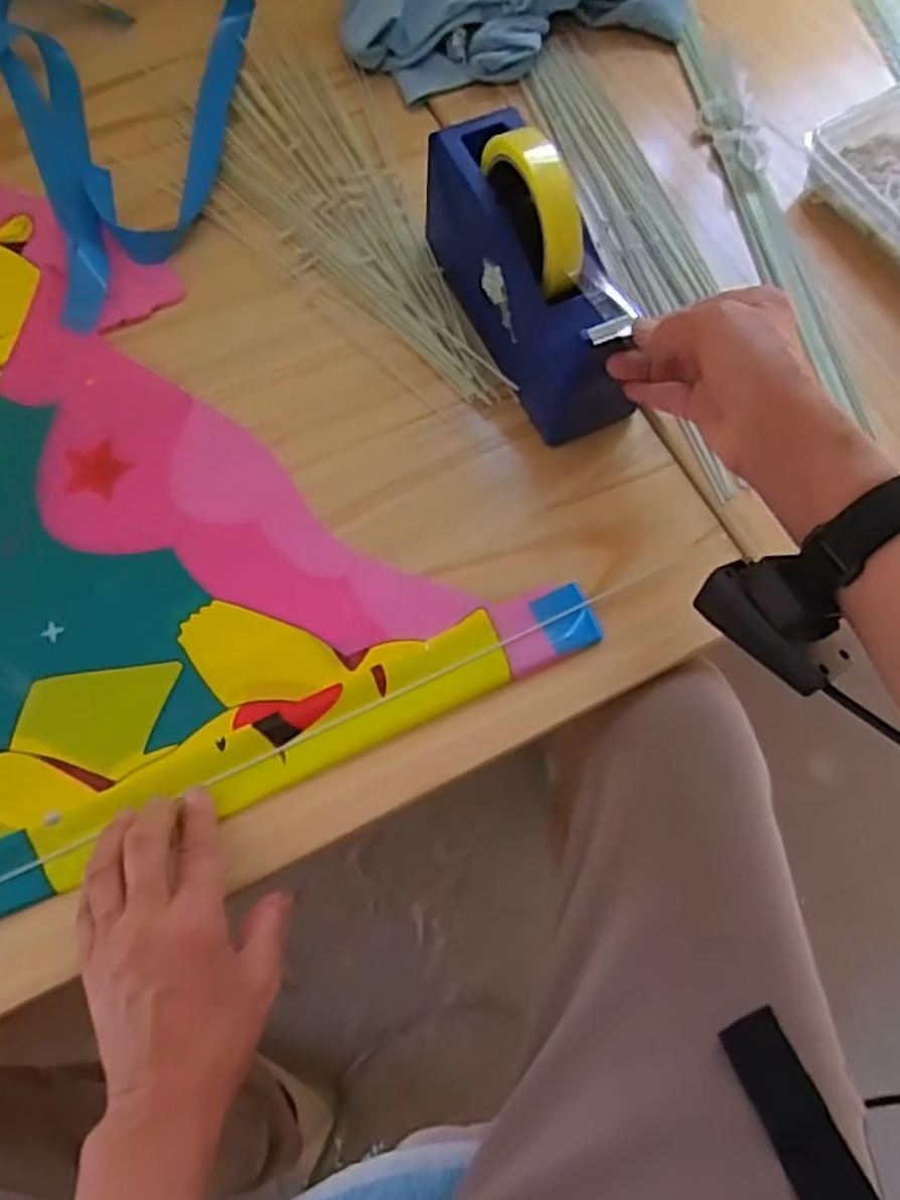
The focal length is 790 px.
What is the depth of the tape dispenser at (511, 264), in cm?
51.3
